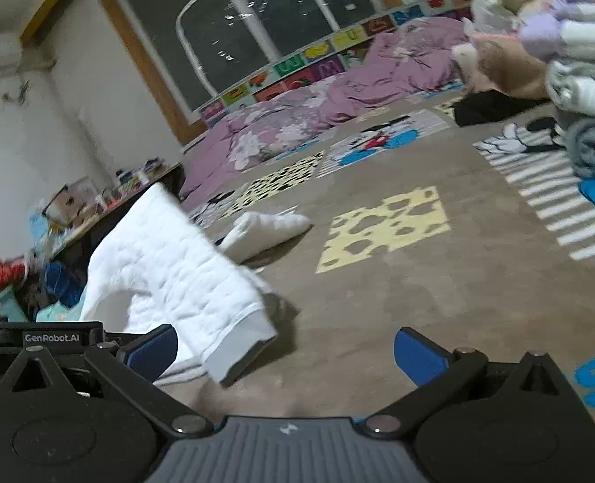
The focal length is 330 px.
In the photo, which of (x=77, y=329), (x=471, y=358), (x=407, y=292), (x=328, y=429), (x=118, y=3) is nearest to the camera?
(x=328, y=429)

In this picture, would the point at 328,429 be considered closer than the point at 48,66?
Yes

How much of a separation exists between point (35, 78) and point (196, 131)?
1.473 meters

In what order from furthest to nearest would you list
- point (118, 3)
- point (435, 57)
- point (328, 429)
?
point (118, 3)
point (435, 57)
point (328, 429)

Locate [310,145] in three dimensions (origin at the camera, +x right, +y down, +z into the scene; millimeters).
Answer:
(50, -353, 1181)

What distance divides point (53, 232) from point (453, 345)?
1.954 metres

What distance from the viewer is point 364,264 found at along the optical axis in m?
0.311

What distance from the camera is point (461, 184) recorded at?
1.137ft

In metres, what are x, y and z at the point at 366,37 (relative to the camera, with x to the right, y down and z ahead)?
(0.357, -1.032, 1.419)

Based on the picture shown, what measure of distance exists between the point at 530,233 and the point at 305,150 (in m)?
0.998

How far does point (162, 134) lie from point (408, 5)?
65.12 inches

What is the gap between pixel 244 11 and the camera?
1488 millimetres

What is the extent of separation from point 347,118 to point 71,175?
1.832 metres

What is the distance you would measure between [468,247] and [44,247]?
178.9cm

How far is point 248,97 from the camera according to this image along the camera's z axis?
171.5 cm

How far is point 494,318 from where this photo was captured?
17.5cm

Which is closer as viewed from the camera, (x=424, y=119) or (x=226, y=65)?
(x=424, y=119)

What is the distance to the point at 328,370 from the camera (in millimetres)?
213

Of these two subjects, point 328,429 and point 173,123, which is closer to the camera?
point 328,429

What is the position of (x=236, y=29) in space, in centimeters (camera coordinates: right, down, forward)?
(-32.7, -118.7, 154.6)

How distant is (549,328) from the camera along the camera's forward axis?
14.2cm

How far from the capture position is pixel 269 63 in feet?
5.306

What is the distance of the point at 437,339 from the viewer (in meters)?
0.188
